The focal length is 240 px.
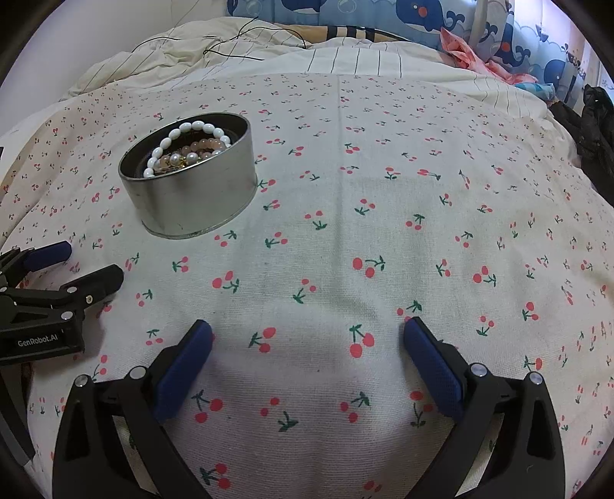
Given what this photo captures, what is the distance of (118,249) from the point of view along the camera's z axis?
0.13 meters

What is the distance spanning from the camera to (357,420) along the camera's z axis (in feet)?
0.24

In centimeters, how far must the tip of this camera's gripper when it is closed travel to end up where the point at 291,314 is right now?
2.5

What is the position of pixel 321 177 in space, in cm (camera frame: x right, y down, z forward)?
(0.9, -5.5, 15.6)

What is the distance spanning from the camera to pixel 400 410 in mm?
77

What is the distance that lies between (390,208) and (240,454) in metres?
0.15

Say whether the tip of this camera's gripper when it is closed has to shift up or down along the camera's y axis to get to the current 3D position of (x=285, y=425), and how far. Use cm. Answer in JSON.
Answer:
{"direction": "down", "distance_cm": 2.7}

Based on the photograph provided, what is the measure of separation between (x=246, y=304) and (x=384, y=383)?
0.240ft

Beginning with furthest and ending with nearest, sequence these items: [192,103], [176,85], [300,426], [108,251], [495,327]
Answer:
[176,85], [192,103], [108,251], [495,327], [300,426]

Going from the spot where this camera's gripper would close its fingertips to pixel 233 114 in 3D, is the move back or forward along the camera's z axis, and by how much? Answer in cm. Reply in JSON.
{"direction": "forward", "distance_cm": 2.2}

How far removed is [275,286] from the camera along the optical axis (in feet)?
0.38

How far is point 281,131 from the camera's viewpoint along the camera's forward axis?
0.21 m

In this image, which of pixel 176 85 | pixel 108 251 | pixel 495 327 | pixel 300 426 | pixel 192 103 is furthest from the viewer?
pixel 176 85

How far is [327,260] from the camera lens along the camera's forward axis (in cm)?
12.2

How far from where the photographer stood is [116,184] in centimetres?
17.0

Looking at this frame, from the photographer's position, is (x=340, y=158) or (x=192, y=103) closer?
(x=340, y=158)

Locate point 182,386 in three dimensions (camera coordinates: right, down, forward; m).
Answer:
(-0.047, 0.049, 0.071)

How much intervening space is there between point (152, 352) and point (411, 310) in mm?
131

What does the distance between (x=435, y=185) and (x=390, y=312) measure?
10.1 centimetres

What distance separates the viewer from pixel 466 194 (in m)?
0.14

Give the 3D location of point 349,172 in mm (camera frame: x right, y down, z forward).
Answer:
(29, -60, 157)

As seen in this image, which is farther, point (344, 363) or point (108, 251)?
point (108, 251)

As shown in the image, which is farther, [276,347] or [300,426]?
[276,347]

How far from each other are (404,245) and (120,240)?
0.19 meters

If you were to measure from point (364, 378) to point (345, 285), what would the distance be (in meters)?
0.05

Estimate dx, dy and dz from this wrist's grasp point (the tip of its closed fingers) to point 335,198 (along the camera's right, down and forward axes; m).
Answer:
(0.016, -0.073, 0.013)

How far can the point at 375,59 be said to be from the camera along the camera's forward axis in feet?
1.37
